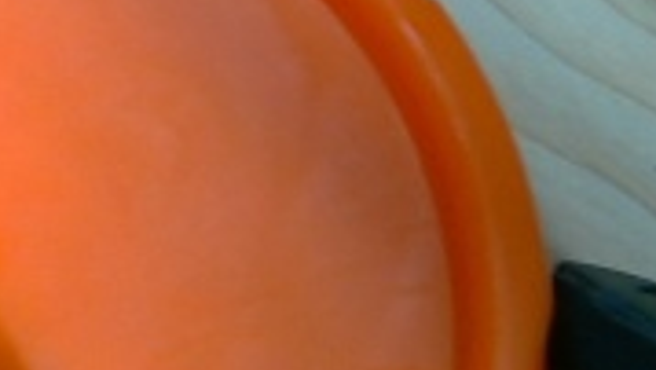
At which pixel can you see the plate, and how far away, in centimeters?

x=27, y=144, 10 cm

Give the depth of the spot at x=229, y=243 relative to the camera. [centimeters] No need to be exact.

10 cm

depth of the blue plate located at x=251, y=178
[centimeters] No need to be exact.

There isn't a blue plate in this view.

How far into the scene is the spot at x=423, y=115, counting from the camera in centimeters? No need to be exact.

10 cm

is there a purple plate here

no

